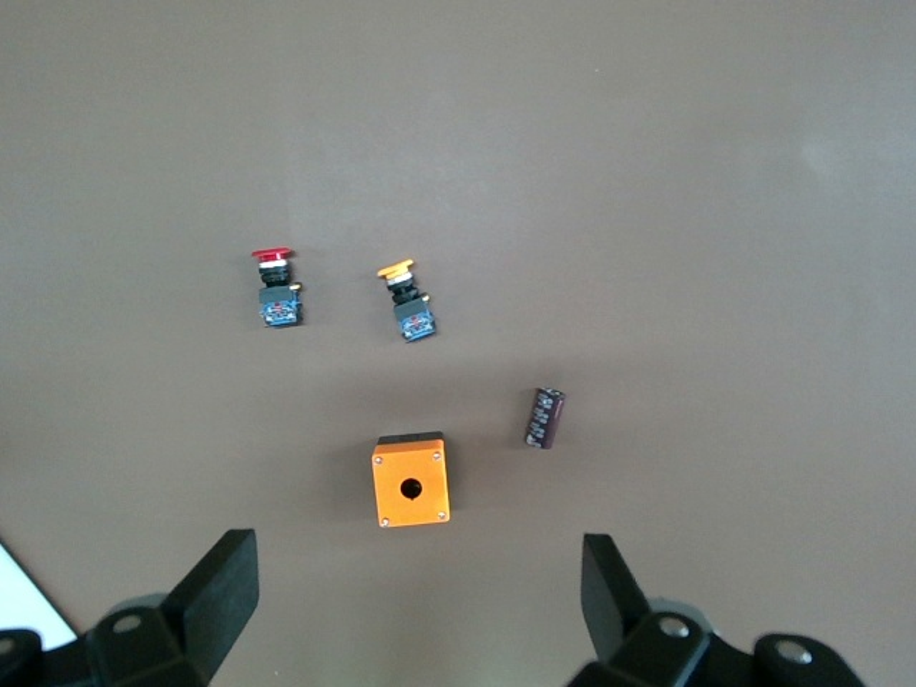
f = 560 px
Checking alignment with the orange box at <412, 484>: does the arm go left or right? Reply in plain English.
Going by the photo, left.

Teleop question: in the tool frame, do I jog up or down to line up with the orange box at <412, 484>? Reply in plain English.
It's down.

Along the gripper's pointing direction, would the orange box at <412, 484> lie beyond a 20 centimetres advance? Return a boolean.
True

